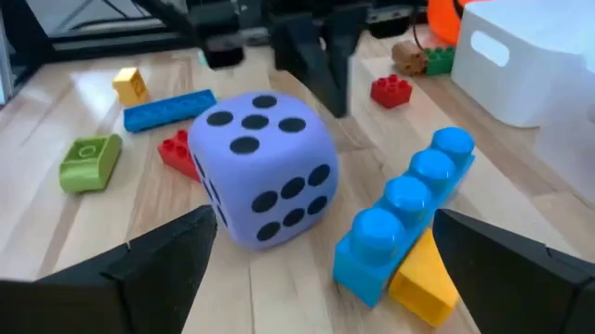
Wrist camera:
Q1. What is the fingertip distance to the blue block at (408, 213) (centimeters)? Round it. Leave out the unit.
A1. 8

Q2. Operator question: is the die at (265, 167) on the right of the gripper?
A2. nope

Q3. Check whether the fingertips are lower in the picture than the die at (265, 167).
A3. yep

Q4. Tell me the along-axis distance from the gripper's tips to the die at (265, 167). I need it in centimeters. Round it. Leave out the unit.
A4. 5

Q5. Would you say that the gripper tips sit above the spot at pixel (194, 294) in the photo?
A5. yep

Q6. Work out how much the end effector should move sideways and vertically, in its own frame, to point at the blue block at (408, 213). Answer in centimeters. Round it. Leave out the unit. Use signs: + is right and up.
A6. 5, -3

